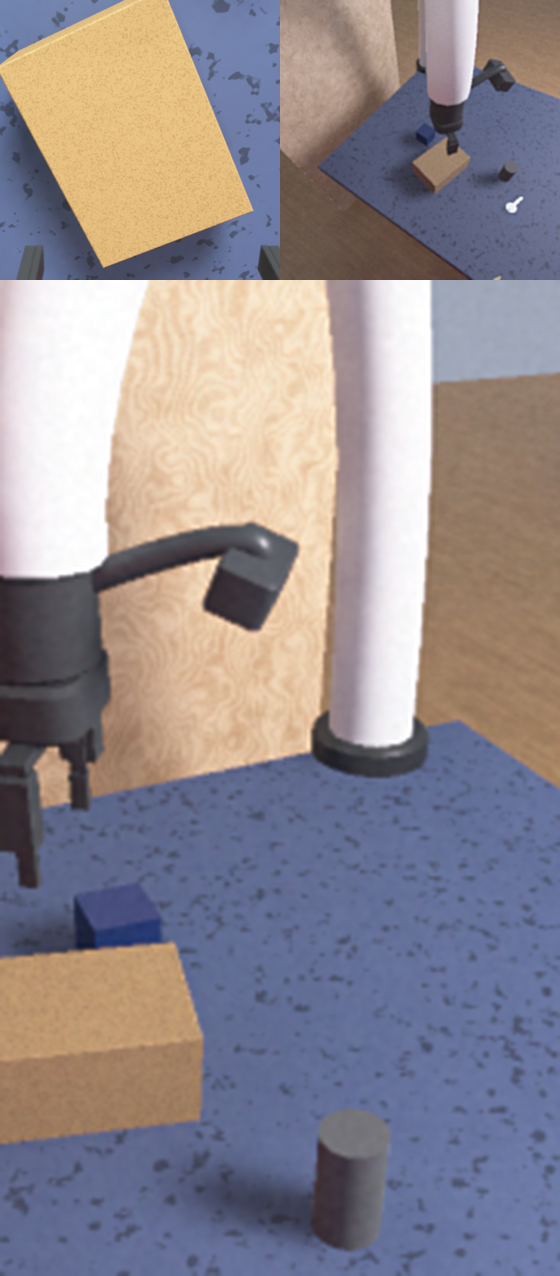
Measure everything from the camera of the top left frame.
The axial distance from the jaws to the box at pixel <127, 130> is 0.092 m.
